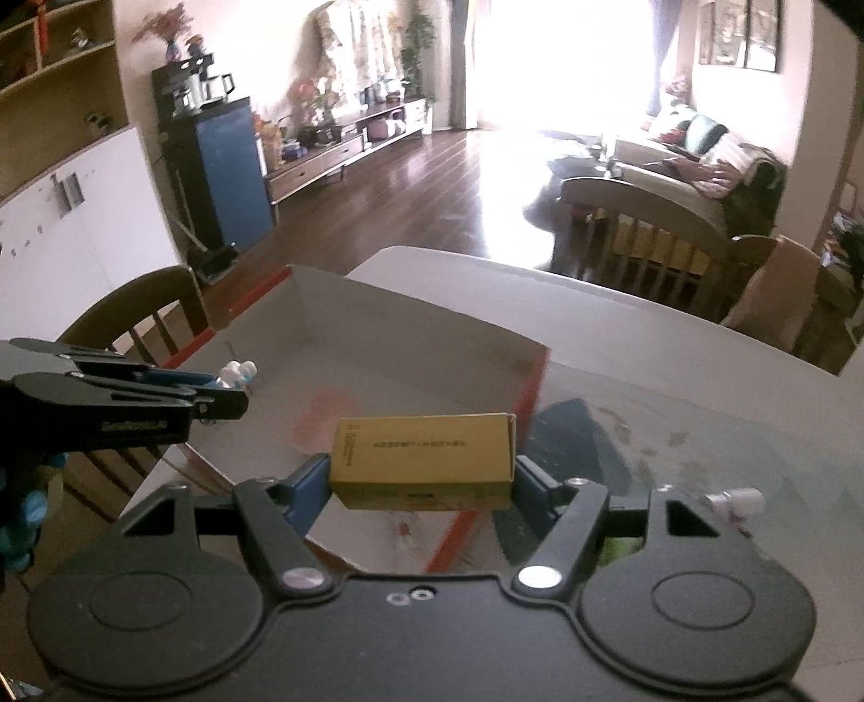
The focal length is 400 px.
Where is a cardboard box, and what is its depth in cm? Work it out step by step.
Location: (409, 464)
Endpoints: (331, 462), (514, 462)
Apparent span = 514 - 331 = 183 px
Real span ≈ 6.2 cm
Depth = focal length × real span / apparent span = 400 × 6.2 / 183 = 13.6 cm
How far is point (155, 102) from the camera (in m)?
1.481
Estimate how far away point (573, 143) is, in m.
2.113
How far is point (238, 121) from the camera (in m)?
1.730
